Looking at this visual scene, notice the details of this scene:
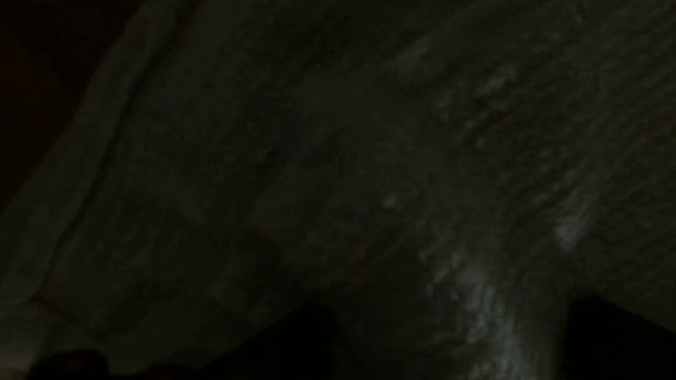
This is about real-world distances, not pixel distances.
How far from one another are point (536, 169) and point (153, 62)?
92 mm

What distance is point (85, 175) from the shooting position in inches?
5.14

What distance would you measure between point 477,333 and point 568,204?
0.123ft

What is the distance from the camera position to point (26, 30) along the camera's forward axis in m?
0.126

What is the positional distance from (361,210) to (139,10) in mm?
68

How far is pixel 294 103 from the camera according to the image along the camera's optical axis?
0.128 m

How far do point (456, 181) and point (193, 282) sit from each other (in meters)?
0.070

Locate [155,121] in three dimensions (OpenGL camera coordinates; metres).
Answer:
(-0.043, 0.016, -0.129)

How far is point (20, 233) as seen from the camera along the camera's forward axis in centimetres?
13.3

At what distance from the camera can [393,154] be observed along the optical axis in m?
0.122

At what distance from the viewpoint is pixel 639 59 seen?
0.126 meters

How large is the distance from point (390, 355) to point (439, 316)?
1.7 centimetres

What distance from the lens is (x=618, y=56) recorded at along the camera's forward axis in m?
0.126

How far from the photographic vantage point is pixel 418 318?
4.99 inches

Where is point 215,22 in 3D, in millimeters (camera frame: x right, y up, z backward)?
(-28, 38, -125)

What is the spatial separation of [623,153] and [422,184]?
0.162 feet

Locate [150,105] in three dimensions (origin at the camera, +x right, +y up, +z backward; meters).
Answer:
(-0.044, 0.020, -0.128)

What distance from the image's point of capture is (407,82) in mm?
123
